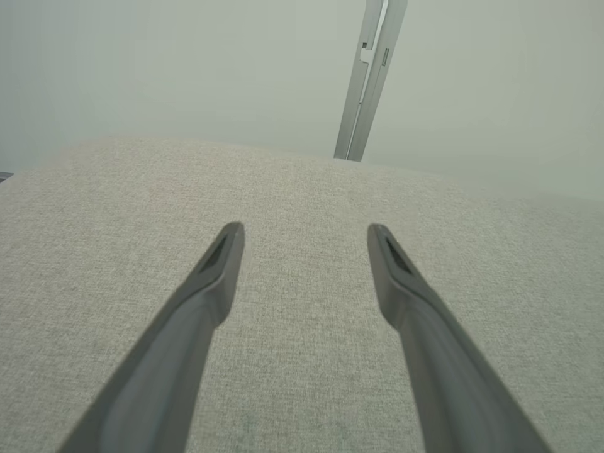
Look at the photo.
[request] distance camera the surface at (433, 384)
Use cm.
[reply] 6.2cm
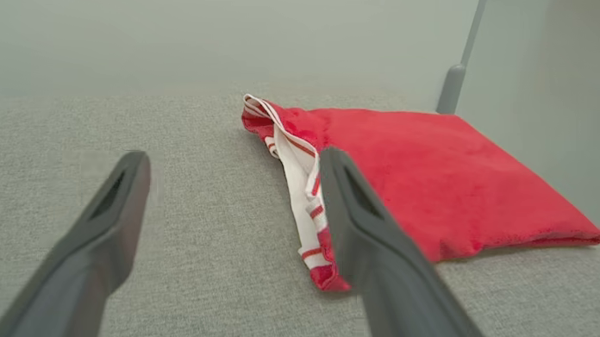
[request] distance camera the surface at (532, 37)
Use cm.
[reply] 269.6cm
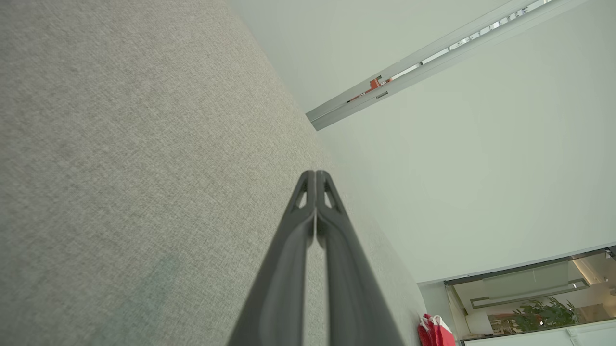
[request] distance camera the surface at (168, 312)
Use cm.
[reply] 13.6cm
